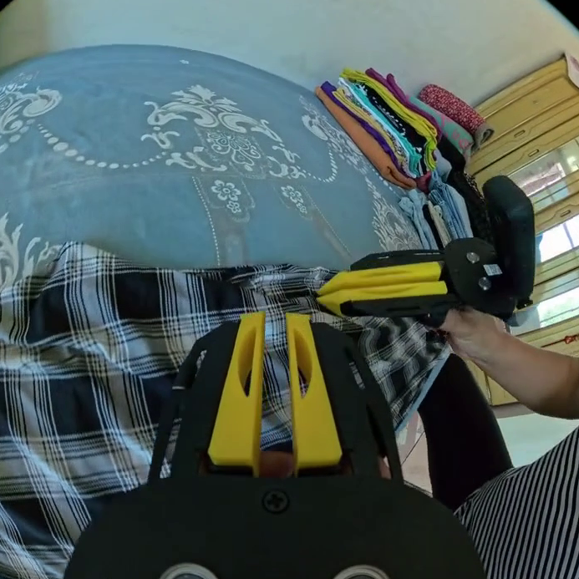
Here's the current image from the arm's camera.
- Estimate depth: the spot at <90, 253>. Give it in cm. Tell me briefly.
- From where the picture was taken, the spot at <90, 253> is about 19.3 centimeters away.
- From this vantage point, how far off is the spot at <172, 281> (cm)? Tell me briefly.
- The estimated depth of the spot at <172, 281> from the camera is 24.2 centimeters.
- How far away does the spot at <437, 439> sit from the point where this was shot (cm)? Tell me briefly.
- The camera is separated from the spot at <437, 439> by 50.1 centimeters.
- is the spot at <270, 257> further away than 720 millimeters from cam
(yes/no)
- No.
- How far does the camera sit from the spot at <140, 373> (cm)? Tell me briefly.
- The spot at <140, 373> appears at a camera distance of 18.9 centimeters.
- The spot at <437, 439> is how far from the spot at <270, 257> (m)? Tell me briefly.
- The 3D distance between the spot at <270, 257> and the spot at <437, 439> comes to 0.671 meters.
